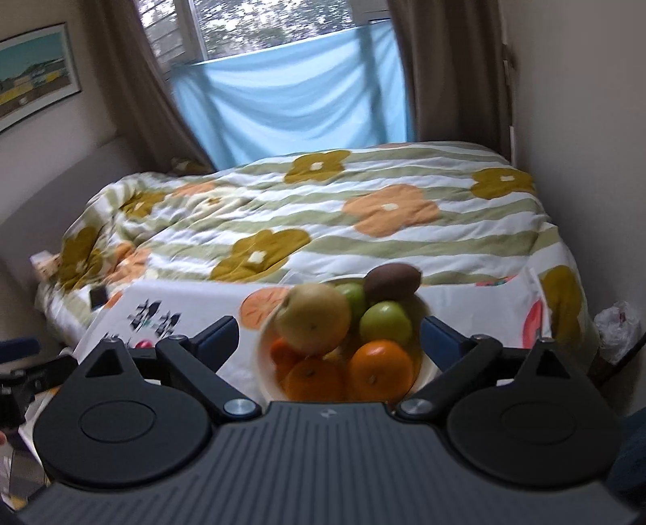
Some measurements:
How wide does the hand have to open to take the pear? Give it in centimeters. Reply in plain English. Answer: My estimate is 7.0 cm.
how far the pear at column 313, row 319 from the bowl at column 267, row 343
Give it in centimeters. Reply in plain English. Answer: Estimated: 9.7 cm.
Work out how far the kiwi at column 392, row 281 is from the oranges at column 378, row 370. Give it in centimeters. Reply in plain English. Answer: Roughly 10.6 cm.
